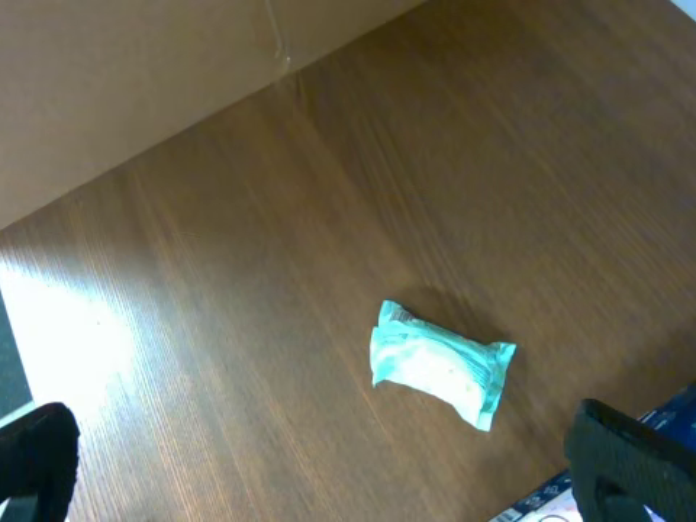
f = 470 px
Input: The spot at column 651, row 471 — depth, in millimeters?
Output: Estimated at 68 millimeters.
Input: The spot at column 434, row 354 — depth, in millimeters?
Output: Estimated at 389 millimeters.
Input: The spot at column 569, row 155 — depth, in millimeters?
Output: Estimated at 485 millimeters.
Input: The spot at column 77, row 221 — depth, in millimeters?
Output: Estimated at 514 millimeters.
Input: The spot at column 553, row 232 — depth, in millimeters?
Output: Estimated at 458 millimeters.
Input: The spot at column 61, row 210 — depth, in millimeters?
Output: Estimated at 520 millimeters.
